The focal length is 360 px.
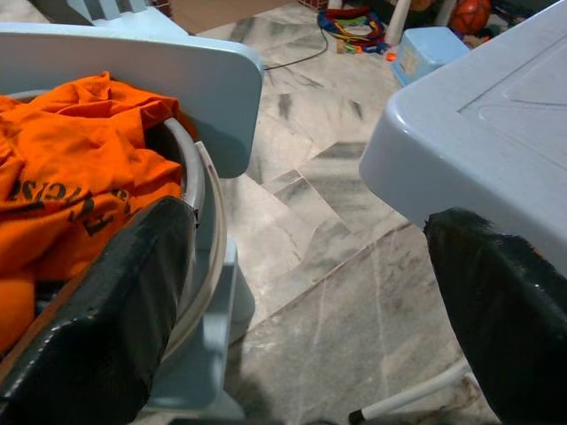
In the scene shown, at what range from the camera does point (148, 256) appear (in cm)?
6.8

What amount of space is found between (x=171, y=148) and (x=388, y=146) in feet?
0.934

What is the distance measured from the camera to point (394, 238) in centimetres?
103.4

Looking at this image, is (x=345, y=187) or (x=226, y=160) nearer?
(x=226, y=160)

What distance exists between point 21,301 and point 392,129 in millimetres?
242

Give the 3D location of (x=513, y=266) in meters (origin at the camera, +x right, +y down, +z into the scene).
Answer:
(0.043, 0.011, 0.066)

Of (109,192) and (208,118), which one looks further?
(208,118)

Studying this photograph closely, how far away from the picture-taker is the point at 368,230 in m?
1.046

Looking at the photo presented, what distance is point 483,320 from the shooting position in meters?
0.074

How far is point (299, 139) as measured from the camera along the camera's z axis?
1.267m

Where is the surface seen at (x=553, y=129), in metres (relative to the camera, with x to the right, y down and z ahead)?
(0.124, -0.037, 0.164)

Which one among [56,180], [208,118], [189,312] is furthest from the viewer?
[208,118]

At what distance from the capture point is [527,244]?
0.235 feet

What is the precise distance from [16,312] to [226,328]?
0.393 metres

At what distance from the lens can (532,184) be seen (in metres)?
0.142

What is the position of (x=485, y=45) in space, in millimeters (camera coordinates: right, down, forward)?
(114, -93, 200)

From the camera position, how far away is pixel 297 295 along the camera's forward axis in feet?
3.019

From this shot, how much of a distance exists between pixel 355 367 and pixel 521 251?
2.753ft

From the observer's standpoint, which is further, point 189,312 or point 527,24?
point 189,312

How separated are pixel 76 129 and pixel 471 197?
317mm

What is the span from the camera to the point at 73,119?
327 millimetres

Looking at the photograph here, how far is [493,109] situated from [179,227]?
15.6 cm

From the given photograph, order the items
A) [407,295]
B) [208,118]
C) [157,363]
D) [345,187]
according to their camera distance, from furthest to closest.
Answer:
[345,187]
[407,295]
[208,118]
[157,363]
